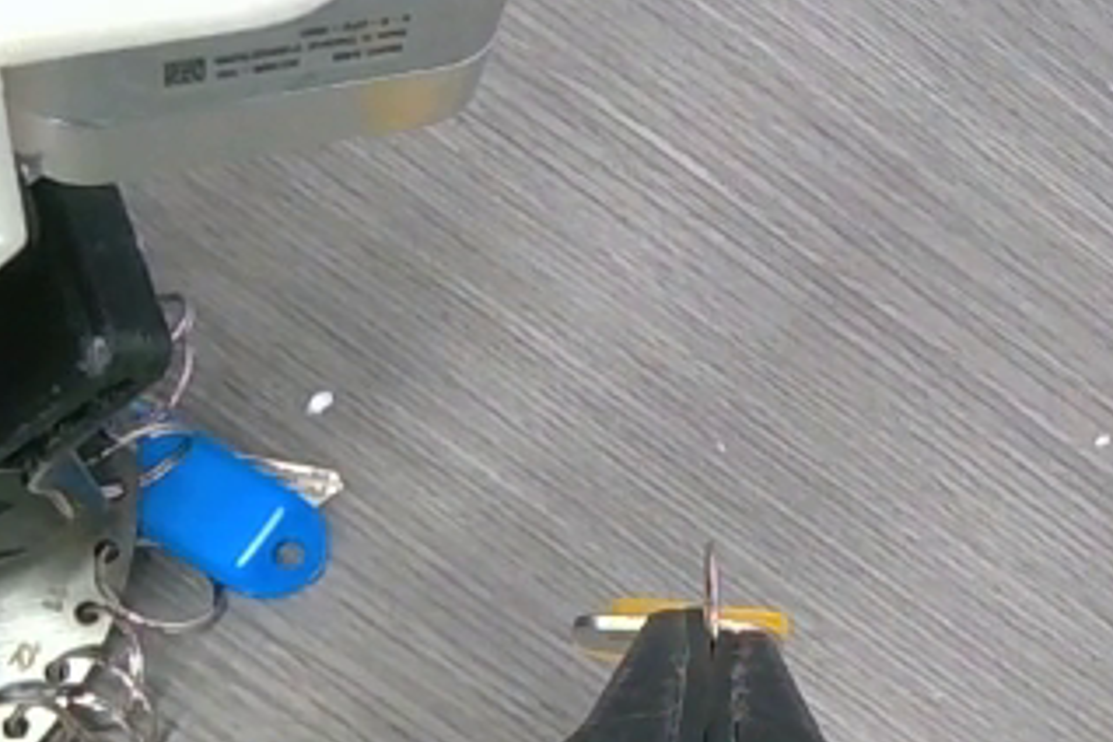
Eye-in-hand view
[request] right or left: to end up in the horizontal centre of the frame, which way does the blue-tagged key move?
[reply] right
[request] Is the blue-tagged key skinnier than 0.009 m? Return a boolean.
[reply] false
